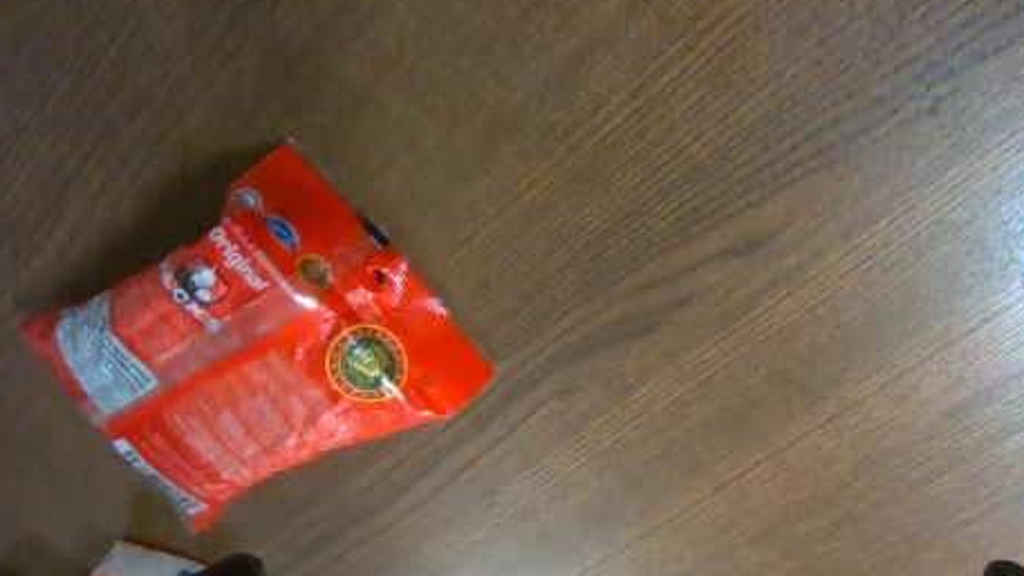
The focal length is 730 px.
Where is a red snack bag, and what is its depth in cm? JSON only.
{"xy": [274, 348], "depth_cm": 25.5}
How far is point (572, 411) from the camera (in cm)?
29.5
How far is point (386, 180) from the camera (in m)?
0.264
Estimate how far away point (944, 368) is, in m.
0.272
